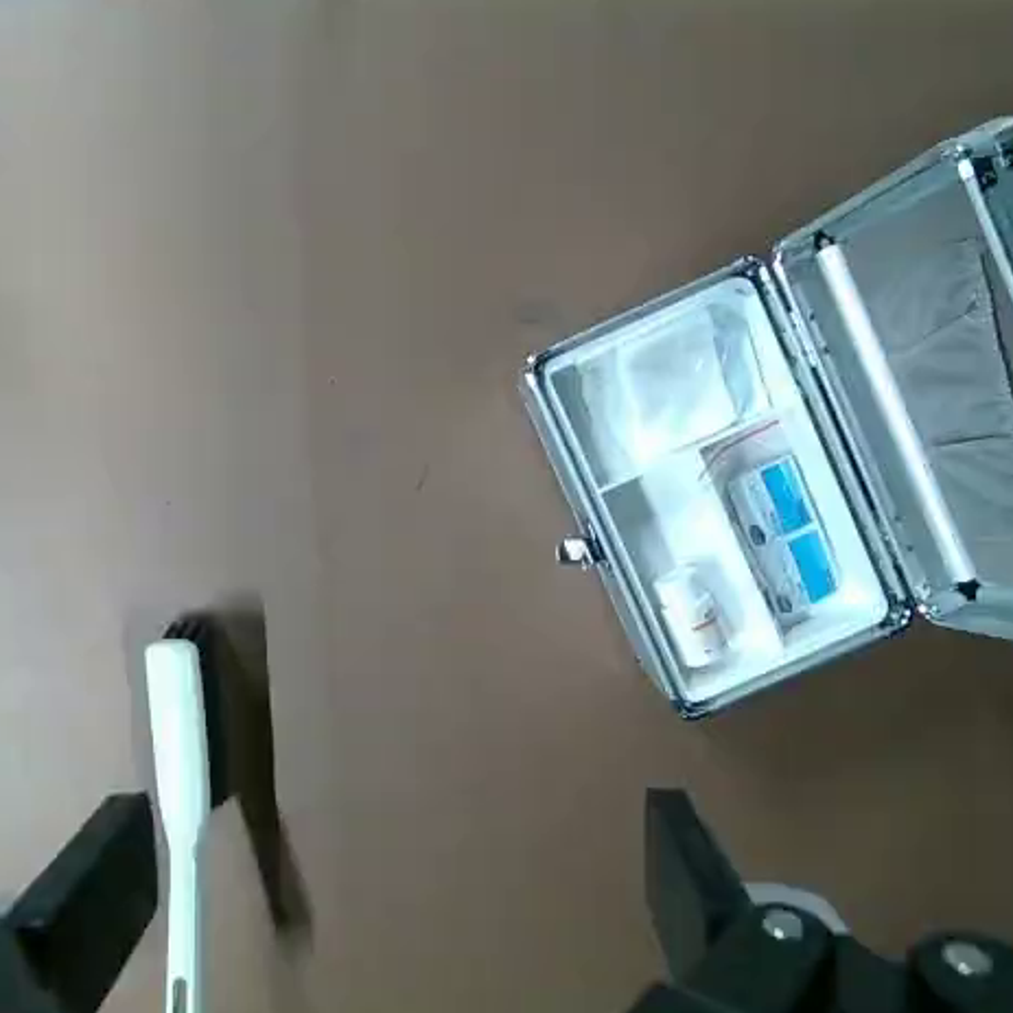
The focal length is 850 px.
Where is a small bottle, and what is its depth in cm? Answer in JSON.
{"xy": [685, 602], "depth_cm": 53.4}
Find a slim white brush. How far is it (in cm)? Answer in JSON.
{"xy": [171, 661], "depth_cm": 59.8}
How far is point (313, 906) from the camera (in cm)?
66.1
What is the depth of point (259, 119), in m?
0.626
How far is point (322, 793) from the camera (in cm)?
65.6
